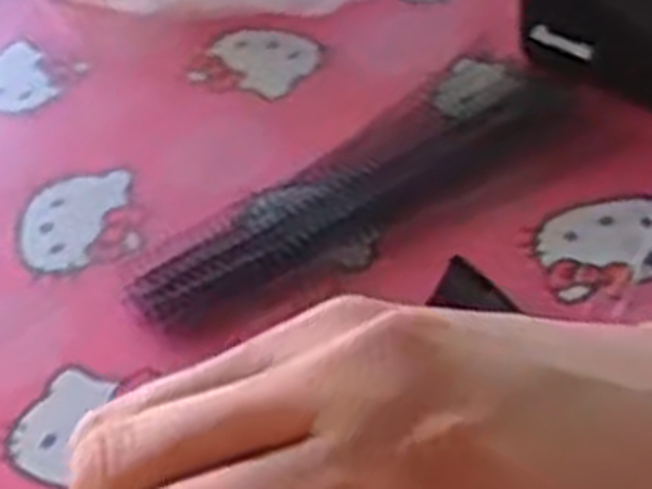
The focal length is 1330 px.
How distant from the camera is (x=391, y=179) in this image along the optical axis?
72.2cm

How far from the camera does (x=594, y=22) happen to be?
740 millimetres

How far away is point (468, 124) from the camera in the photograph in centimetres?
75.1

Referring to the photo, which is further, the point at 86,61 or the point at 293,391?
the point at 86,61

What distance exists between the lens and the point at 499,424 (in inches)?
7.22

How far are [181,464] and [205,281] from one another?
0.499m

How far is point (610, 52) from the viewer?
73.8 centimetres

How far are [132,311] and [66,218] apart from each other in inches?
3.97

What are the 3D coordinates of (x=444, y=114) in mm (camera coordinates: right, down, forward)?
(69, -76, 770)

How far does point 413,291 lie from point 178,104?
230mm

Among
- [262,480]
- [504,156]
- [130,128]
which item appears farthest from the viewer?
[130,128]

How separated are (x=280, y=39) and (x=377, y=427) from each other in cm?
68.4

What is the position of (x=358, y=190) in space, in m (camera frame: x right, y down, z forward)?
(0.018, -0.029, 0.718)

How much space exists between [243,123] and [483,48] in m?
0.155

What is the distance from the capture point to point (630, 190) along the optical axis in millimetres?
709

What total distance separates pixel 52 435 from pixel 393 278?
18.5 centimetres

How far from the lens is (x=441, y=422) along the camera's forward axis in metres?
0.181

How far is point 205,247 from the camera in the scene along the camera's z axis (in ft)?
2.311

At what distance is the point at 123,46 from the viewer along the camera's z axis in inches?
34.18

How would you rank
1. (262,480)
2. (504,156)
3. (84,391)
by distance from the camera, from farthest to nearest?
(504,156)
(84,391)
(262,480)

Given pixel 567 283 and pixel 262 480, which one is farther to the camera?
pixel 567 283

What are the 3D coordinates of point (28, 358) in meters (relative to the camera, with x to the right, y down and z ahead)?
(-0.148, 0.056, 0.663)

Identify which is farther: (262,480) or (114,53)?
(114,53)
